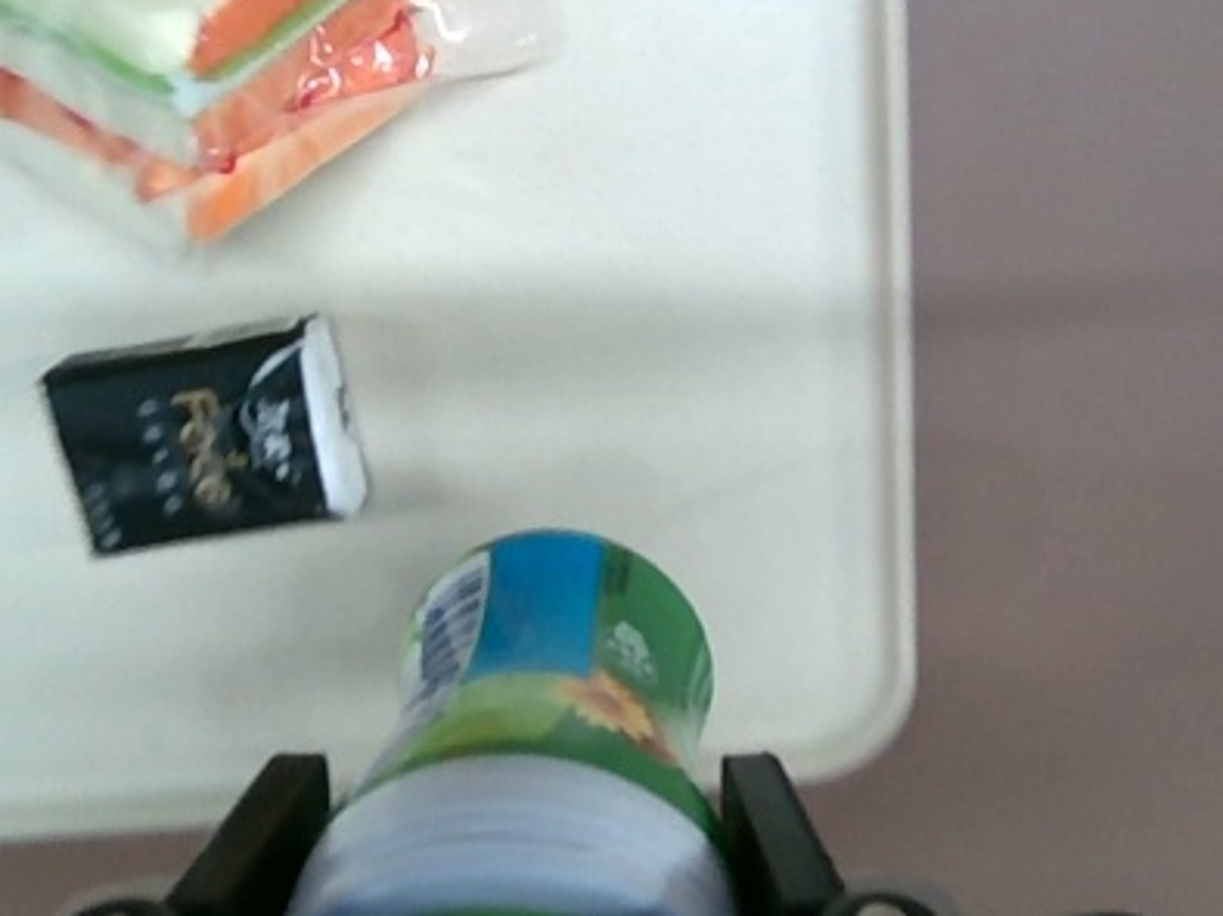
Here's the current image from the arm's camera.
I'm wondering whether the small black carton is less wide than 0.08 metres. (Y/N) Y
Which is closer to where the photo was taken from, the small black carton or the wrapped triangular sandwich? The wrapped triangular sandwich is closer to the camera.
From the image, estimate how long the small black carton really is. It's 0.076 metres long.
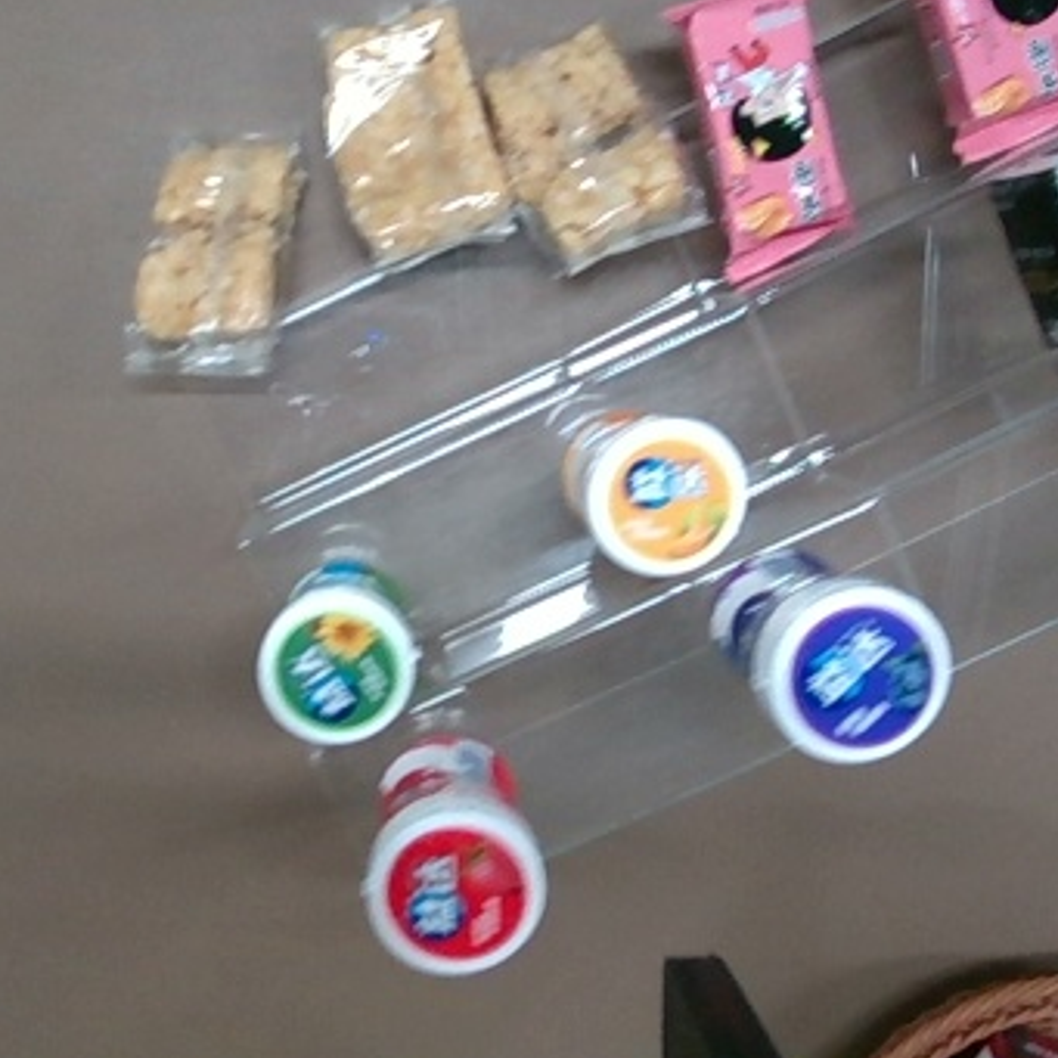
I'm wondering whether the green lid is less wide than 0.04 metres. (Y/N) N
